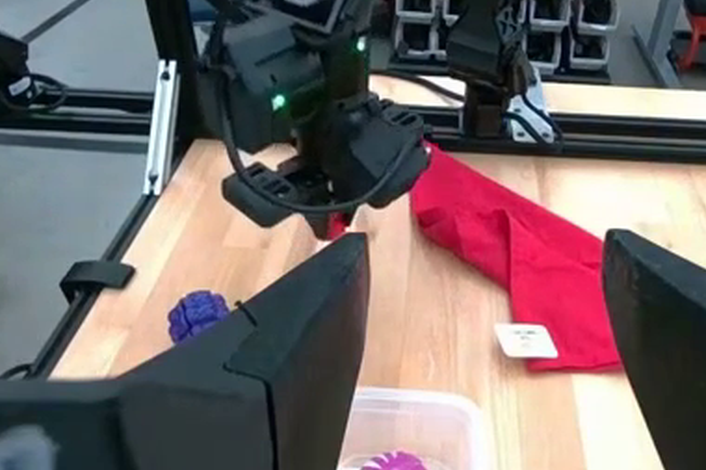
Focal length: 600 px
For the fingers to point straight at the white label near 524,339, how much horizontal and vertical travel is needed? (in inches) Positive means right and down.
(2.8, 10.6)

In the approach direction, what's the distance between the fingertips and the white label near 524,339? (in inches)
12.7

